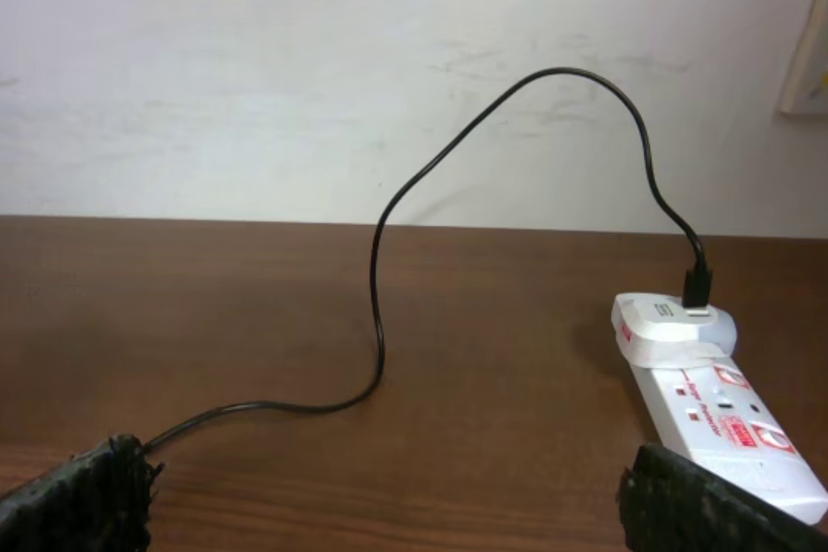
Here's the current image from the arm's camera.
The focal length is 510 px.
The correct sideways move for the gripper to line up with the socket at x=716, y=412 is to the right.
Relative to the adapter at x=672, y=322, the socket at x=716, y=412 is, in the camera's directions, 2 mm to the right, 49 mm down and 42 mm back.
